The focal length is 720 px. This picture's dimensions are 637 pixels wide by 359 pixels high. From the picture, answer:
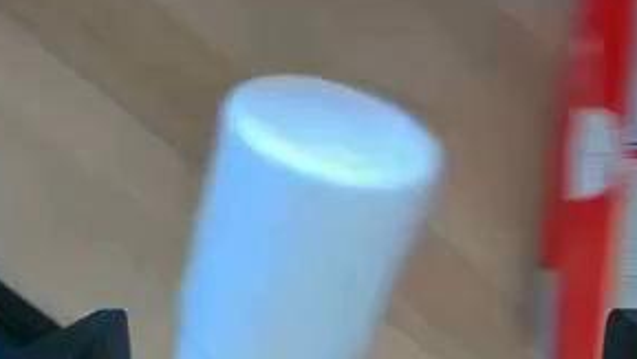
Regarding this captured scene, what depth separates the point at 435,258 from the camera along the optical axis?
0.185 meters

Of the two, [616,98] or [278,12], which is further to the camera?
[278,12]

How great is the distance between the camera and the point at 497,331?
192 mm

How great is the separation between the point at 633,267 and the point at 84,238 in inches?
5.69

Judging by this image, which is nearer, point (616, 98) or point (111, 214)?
point (616, 98)

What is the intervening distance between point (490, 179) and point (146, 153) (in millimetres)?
87

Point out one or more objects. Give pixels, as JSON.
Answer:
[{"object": "white pill bottle", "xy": [303, 252]}]

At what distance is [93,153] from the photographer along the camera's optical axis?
0.625 ft

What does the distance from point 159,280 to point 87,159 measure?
41 millimetres

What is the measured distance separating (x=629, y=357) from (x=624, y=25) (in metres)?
0.061

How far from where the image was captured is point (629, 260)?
0.150 meters

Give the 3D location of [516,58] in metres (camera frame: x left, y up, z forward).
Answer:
(-0.042, 0.026, 0.156)

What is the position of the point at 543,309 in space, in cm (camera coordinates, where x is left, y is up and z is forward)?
(-5.9, -3.4, 18.6)

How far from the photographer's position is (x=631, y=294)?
0.153 meters

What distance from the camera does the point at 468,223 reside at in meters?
0.178

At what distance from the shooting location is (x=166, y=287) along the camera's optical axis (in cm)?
20.9

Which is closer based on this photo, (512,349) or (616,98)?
(616,98)

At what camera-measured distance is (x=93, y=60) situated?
0.177 meters
